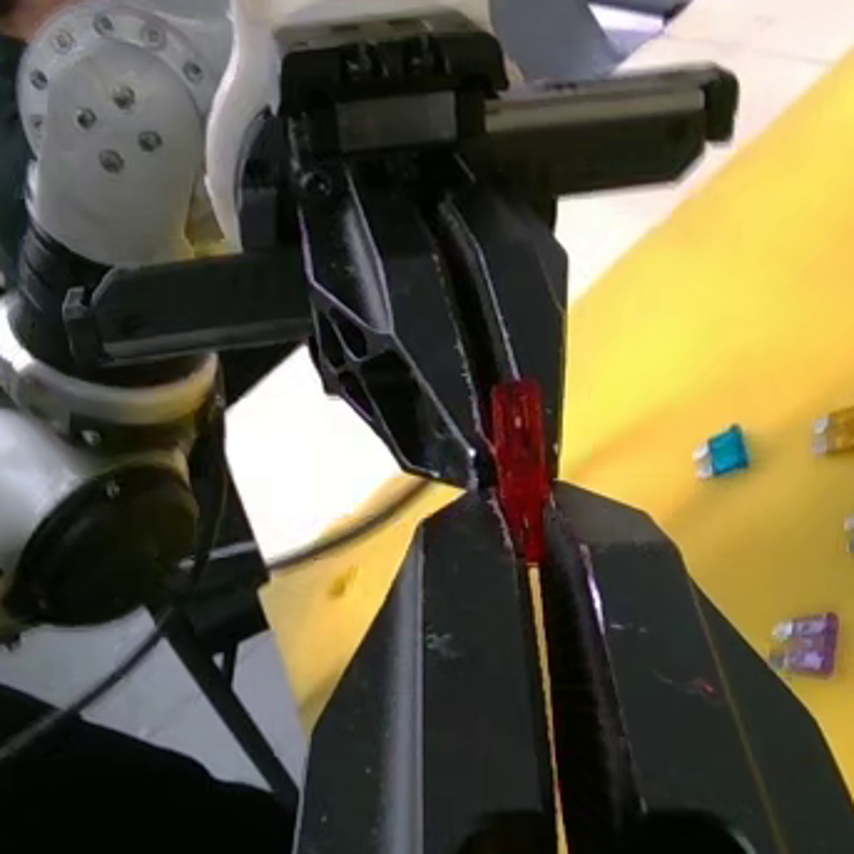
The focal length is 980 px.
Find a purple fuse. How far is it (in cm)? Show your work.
Pixel: (800, 643)
Endpoints: (773, 644), (837, 644)
Span in pixels = 837 - 773 = 64 px
Actual span ~ 1.8 cm
Depth = focal length * actual span / span in pixels = 980 * 1.8 / 64 = 27.6 cm
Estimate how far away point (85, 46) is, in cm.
23.5
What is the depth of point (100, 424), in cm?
29.1
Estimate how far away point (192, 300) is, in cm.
16.9
